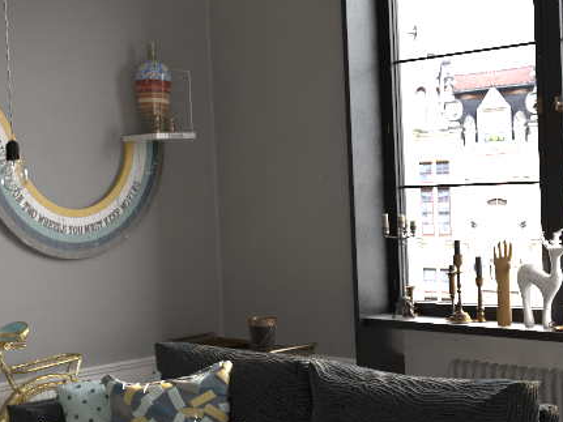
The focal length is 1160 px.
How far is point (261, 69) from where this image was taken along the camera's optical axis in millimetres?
5874

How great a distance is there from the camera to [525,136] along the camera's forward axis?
40.7 metres

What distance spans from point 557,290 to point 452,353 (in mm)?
763

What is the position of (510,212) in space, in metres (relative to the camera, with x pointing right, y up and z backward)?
(7.83, -0.06, -41.29)

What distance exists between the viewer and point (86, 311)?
5536 millimetres

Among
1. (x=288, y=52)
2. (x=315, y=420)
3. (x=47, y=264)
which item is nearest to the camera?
(x=315, y=420)

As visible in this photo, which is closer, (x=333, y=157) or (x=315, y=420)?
(x=315, y=420)

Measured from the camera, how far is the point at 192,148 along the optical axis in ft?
19.8

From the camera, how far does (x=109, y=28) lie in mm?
5655

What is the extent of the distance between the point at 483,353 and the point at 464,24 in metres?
37.9

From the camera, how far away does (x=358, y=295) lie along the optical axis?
5462 mm

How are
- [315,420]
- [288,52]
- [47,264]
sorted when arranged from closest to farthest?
[315,420]
[47,264]
[288,52]

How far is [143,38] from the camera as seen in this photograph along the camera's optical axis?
581cm

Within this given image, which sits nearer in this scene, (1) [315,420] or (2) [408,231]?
(1) [315,420]

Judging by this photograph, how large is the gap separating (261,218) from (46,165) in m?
1.18

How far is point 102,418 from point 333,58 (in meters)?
2.08

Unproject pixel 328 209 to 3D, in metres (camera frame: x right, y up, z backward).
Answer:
(0.22, 0.01, -5.61)

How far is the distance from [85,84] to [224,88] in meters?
0.83

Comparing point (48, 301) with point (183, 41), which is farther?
point (183, 41)

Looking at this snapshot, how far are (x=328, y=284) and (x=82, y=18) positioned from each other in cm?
175

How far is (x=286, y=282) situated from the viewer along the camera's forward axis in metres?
5.83

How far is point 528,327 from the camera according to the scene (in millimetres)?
4978

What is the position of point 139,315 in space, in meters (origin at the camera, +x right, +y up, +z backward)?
(-0.72, -0.53, -5.77)
